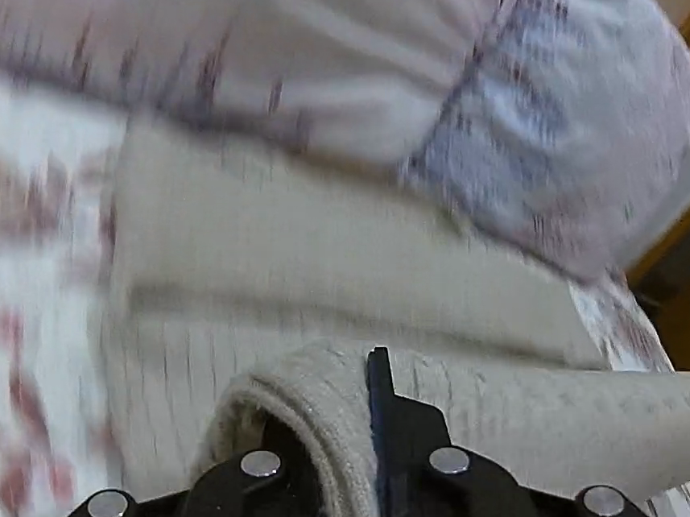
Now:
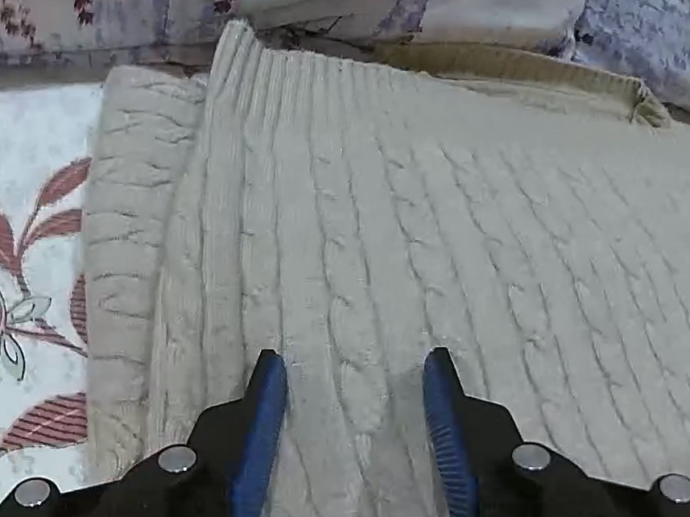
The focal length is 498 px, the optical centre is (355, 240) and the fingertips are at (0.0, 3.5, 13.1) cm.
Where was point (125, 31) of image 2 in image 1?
[142, 90]
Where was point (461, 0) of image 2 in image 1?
[335, 135]
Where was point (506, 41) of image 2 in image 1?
[358, 166]
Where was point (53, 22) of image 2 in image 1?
[103, 69]
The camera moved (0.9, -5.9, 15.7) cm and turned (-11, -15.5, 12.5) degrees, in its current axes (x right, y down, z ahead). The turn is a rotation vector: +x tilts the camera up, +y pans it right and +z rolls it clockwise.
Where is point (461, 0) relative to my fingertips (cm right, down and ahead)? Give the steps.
Same point in image 1: (335, 135)
Lens distortion: too large to triangulate
Estimated depth ≈ 22.7 cm
Right of the camera ≈ 5.4 cm
Down from the camera ≈ -12.1 cm
Offset = (right, down, depth) − fingertips = (5.4, -12.1, 22.7) − (0.0, 3.5, 13.1) = (5.4, -15.6, 9.6) cm
Between the fingers? no
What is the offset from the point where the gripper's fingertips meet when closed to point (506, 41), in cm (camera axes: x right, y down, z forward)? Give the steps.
Same point in image 1: (358, 166)
Lens distortion: too large to triangulate
Estimated depth ≈ 25.1 cm
Right of the camera ≈ 8.4 cm
Down from the camera ≈ -11.0 cm
Offset = (right, down, depth) − fingertips = (8.4, -11.0, 25.1) − (0.0, 3.5, 13.1) = (8.4, -14.5, 12.0) cm
Between the fingers? no
